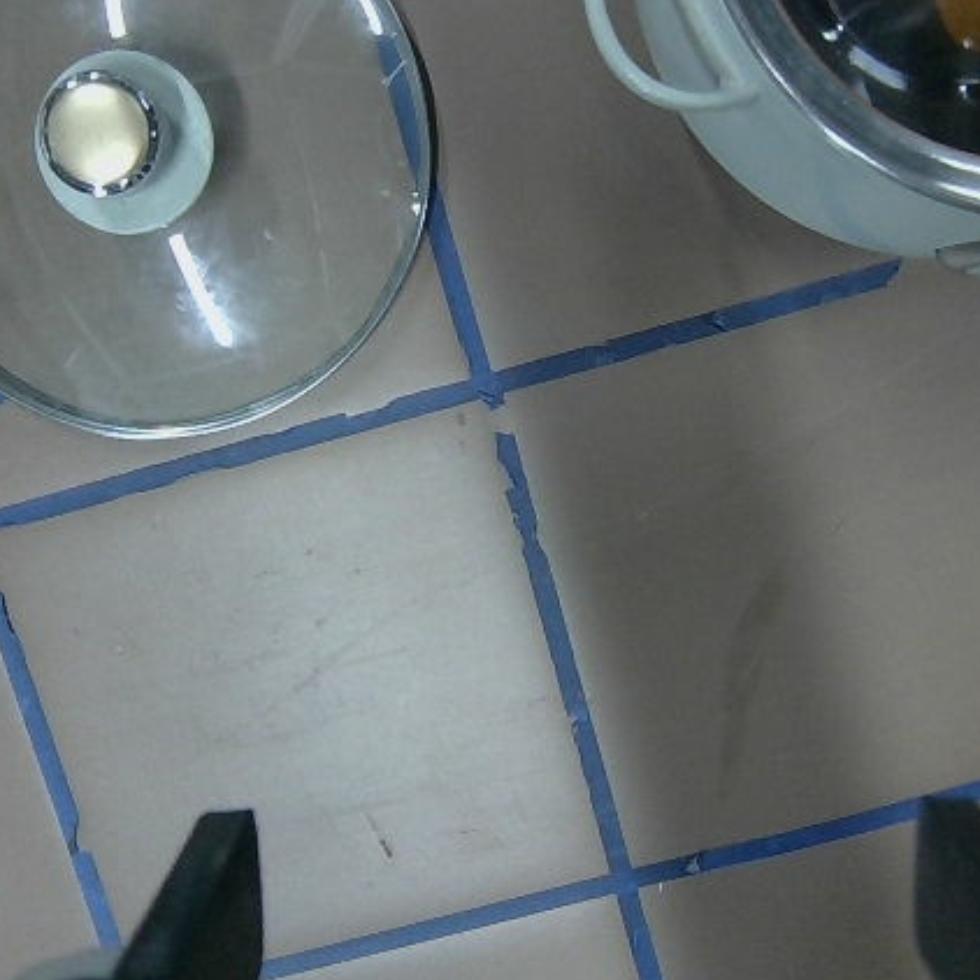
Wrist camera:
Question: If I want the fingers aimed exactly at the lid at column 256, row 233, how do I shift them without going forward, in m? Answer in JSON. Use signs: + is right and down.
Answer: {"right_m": -0.115, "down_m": -0.116}

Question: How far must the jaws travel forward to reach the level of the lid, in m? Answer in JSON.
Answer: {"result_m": 0.312}

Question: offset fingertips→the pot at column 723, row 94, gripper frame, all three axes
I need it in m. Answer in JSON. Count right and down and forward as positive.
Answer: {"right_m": 0.059, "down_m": -0.148, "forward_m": 0.191}

